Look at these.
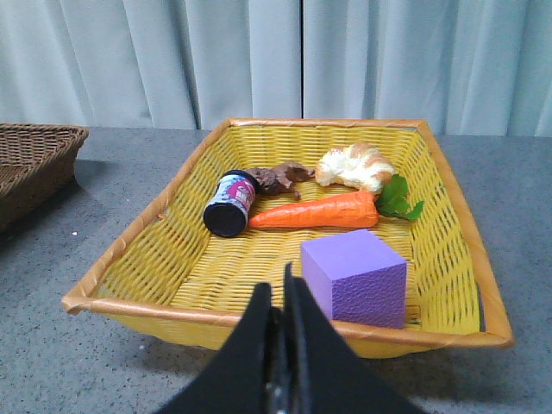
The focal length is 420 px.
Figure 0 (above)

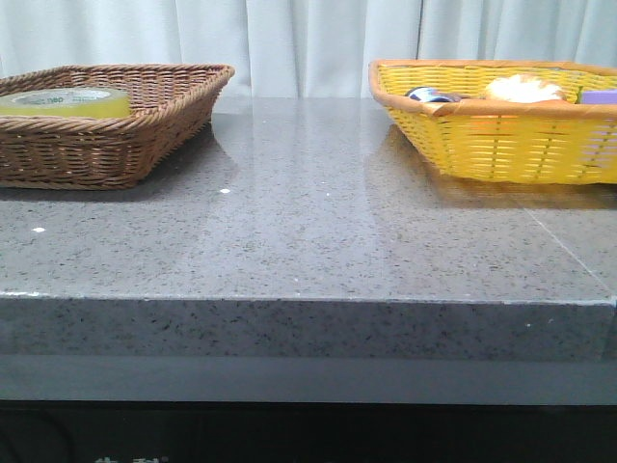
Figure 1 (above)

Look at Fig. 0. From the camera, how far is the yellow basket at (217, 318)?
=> Around 26.9 centimetres
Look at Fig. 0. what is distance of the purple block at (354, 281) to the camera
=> Around 29.2 centimetres
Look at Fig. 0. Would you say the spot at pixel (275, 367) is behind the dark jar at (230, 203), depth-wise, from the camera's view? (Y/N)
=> N
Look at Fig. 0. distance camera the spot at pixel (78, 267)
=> Around 44.3 centimetres
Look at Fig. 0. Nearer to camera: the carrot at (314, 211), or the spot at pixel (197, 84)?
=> The carrot at (314, 211)
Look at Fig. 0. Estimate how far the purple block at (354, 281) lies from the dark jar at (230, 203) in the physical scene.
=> Around 18.5 centimetres
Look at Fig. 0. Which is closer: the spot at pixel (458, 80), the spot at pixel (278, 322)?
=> The spot at pixel (278, 322)
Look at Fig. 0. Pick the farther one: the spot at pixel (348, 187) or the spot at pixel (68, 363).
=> The spot at pixel (348, 187)
